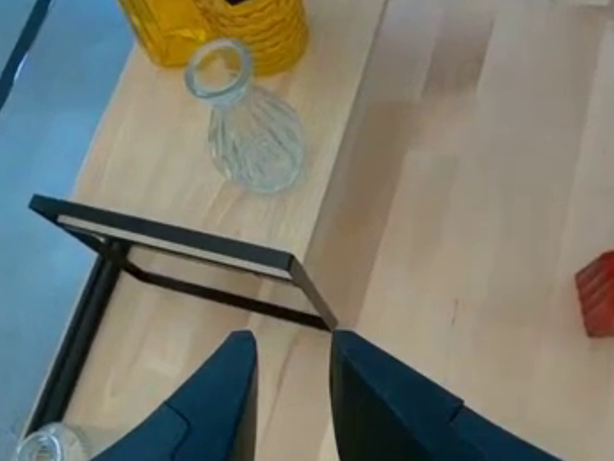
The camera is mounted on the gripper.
(1) Distance the end effector must still advance to draw even with the yellow vase near <152, 0>, in inches? Just the number.
Solution: 12.9
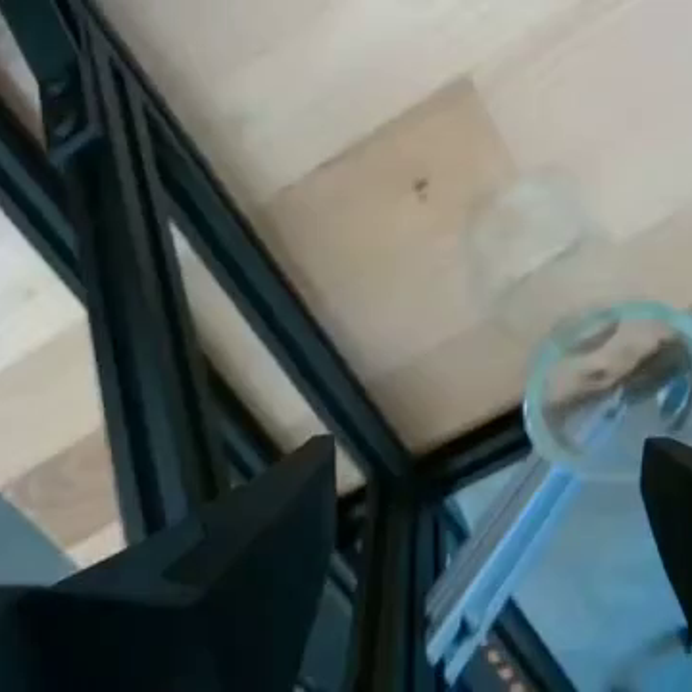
(2) Distance the end effector must still advance to draw even with the black frame rail near <127, 366>, in inches? Just the number.
Solution: 1.8
